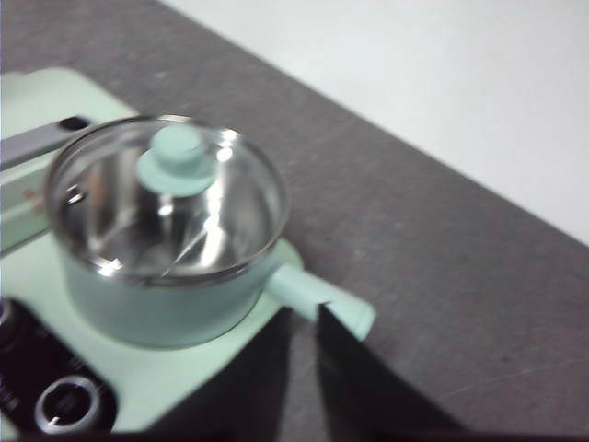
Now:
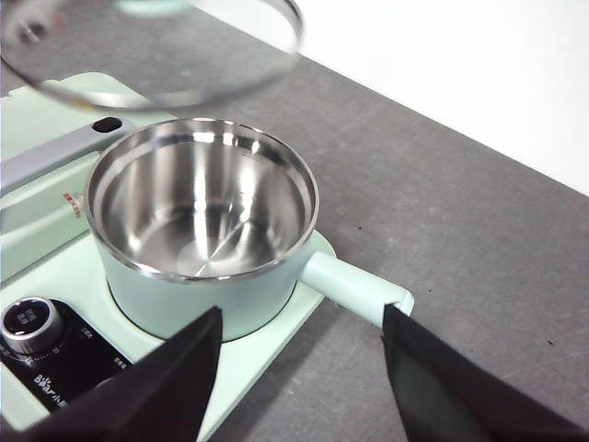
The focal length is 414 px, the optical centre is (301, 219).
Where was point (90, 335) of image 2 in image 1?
[45, 335]
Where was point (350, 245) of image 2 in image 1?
[317, 256]
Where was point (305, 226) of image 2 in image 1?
[271, 233]
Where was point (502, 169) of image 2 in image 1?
[466, 190]
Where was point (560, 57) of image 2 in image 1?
[523, 86]
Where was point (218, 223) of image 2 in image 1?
[182, 229]
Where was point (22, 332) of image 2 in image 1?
out of view
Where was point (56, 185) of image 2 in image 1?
[15, 181]
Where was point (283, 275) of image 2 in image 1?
[247, 284]
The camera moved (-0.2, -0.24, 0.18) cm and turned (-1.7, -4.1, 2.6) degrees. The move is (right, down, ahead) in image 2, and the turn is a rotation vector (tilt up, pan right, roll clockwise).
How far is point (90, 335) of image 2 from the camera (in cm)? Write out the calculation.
Match in image 1: (45, 335)
Lens distortion: small
Without the rotation = (45, 335) rotated by (1.7, 4.1, -2.6) degrees = (91, 328)
Disparity in y = 328 − 335 = -7 px, too small to triangulate
Estimated depth ≈ 29.1 cm
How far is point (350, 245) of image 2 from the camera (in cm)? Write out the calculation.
Match in image 1: (317, 256)
Lens distortion: small
Without the rotation = (317, 256) rotated by (1.7, 4.1, -2.6) degrees = (348, 242)
Disparity in y = 242 − 245 = -3 px, too small to triangulate
Estimated depth ≈ 46.7 cm
